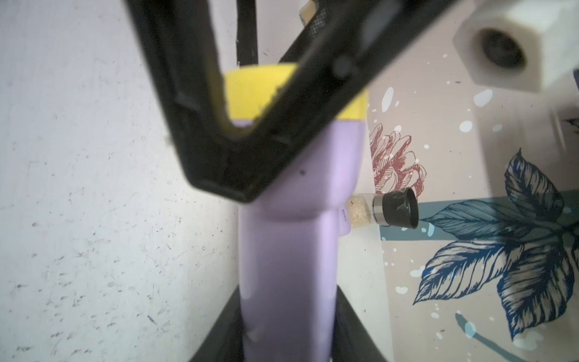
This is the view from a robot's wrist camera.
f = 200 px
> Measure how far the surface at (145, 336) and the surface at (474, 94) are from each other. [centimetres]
Around 67.7cm
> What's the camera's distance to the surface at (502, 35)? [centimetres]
Around 8.1cm
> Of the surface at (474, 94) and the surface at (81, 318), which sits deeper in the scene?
The surface at (474, 94)
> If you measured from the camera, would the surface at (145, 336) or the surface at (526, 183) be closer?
The surface at (145, 336)
